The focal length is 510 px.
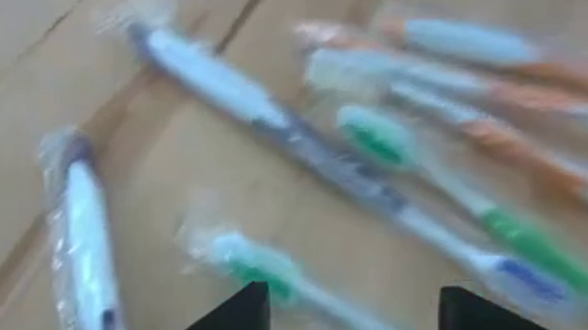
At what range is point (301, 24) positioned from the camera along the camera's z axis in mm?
213

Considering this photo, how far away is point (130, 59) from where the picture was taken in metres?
0.19

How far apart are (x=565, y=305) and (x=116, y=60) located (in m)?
0.18

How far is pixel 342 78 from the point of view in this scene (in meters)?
0.20

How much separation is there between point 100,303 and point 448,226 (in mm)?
117

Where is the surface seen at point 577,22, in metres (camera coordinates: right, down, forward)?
(0.134, -0.067, 0.244)

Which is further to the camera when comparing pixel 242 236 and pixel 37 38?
pixel 37 38

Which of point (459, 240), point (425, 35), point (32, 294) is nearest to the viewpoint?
point (32, 294)

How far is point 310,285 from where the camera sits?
164 mm

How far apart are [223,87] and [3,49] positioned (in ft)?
0.26

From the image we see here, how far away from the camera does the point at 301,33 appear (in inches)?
8.25

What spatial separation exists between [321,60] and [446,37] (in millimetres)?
56

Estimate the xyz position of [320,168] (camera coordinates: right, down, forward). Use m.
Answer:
(0.009, 0.001, 0.178)

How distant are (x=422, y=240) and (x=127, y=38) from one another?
0.13 metres

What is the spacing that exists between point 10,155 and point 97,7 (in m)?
0.07

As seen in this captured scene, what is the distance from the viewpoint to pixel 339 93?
19.5 cm

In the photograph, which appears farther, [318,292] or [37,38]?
[37,38]

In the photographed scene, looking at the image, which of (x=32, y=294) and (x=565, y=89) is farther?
(x=565, y=89)

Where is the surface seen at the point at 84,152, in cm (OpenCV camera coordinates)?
(-6.9, -0.4, 17.2)

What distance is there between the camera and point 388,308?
0.541ft

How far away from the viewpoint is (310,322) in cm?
15.9

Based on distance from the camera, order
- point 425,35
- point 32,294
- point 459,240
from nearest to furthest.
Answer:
point 32,294
point 459,240
point 425,35

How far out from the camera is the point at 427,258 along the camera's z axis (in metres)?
0.17
